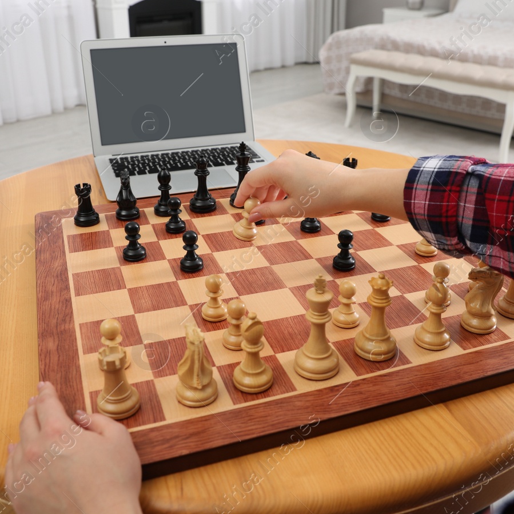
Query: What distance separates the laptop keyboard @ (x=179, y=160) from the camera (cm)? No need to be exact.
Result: I'd say 149 cm.
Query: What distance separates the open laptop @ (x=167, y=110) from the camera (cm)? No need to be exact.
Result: I'd say 151 cm.
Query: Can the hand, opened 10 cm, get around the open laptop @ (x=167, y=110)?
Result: No
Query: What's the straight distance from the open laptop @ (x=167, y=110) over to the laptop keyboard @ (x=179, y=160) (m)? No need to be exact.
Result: I get 0.11 m.
